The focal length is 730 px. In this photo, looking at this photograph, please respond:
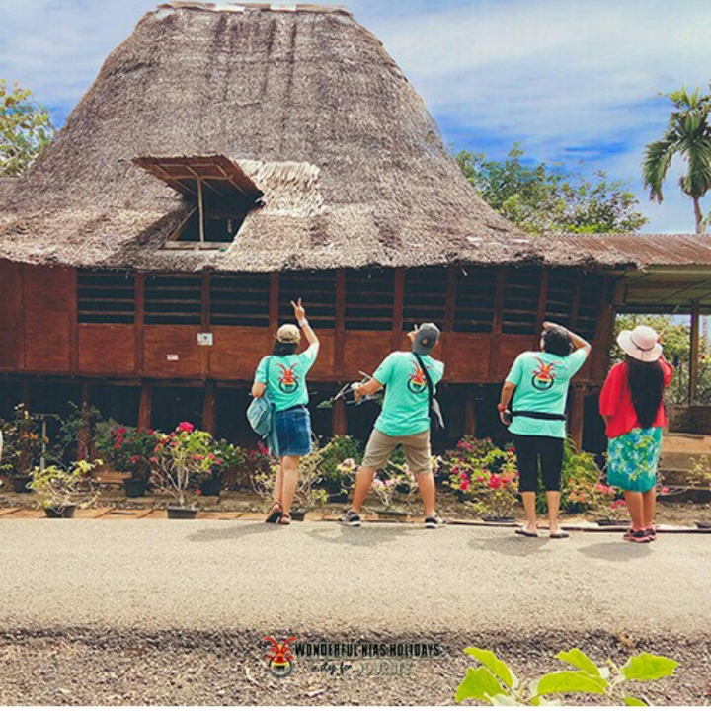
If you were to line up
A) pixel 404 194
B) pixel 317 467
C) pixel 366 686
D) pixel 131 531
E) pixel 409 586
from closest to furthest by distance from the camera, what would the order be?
1. pixel 366 686
2. pixel 409 586
3. pixel 131 531
4. pixel 317 467
5. pixel 404 194

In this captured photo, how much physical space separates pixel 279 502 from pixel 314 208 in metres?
7.46

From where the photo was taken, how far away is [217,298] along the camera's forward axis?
12.1 m

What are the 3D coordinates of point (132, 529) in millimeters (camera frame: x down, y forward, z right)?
(1500, 6293, -1916)

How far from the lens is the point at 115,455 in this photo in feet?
36.5

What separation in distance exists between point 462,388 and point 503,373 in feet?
2.84

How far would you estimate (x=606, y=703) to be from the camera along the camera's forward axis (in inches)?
143

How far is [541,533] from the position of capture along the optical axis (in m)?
6.47

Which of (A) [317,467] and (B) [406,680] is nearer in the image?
(B) [406,680]

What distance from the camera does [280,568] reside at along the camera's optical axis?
4953mm

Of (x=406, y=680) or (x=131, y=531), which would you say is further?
(x=131, y=531)

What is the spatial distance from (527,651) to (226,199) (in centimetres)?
1124

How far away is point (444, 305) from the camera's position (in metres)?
12.1

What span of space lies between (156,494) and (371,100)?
9651 millimetres

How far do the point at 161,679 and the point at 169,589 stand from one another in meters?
0.94

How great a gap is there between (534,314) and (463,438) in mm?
2378

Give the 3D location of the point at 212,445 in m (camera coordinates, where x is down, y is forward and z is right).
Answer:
(1.39, 11.23, -2.19)

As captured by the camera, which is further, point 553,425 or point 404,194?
point 404,194

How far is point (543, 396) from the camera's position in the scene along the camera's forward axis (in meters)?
6.24

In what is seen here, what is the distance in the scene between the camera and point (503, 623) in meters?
4.08

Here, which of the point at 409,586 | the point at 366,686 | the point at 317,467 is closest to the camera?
the point at 366,686

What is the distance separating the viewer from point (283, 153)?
14.9 metres

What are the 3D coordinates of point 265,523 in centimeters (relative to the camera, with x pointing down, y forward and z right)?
(152, 661, -82)
